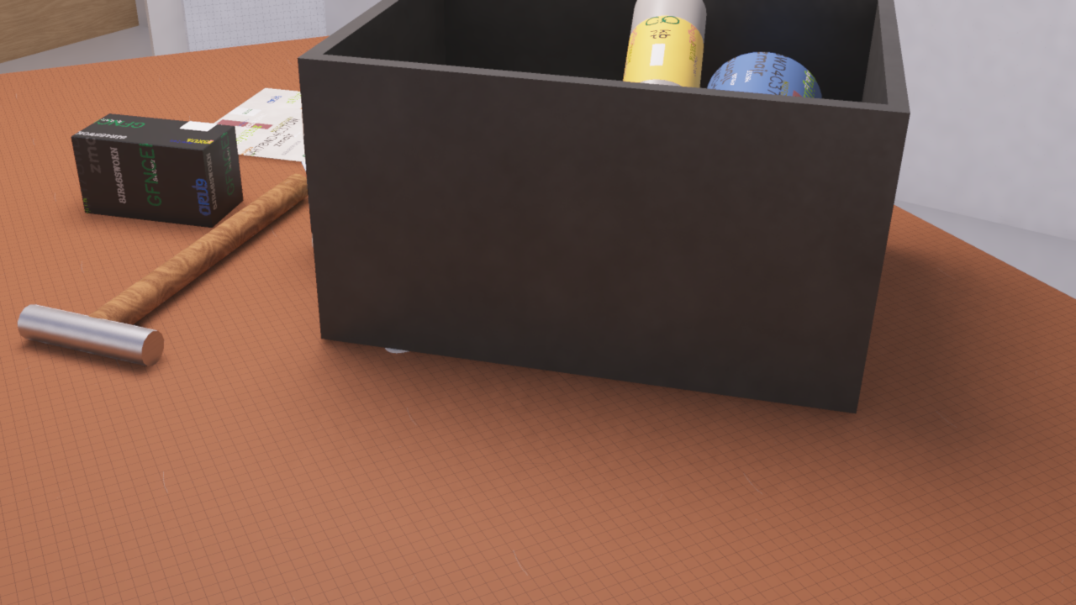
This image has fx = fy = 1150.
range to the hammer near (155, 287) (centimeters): 91.1
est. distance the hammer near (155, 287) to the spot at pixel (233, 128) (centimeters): 22.3
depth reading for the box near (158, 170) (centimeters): 104.2
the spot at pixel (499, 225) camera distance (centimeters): 80.2
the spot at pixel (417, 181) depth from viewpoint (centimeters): 80.1
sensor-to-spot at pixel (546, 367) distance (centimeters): 84.8
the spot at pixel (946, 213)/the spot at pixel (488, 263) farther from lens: spot at pixel (946, 213)
